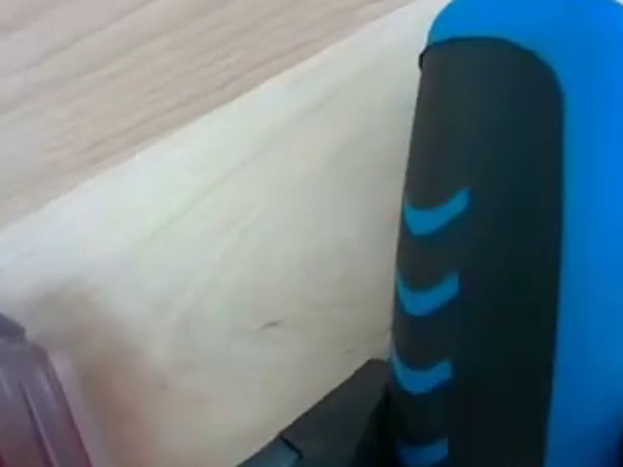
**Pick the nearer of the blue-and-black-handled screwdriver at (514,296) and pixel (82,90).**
blue-and-black-handled screwdriver at (514,296)

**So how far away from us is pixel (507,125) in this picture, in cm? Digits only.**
7.5

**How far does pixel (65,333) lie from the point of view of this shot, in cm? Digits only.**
11.6

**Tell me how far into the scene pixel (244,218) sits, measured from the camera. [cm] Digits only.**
11.0

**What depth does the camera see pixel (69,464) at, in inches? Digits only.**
4.3

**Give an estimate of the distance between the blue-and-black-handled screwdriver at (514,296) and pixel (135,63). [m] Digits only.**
0.074

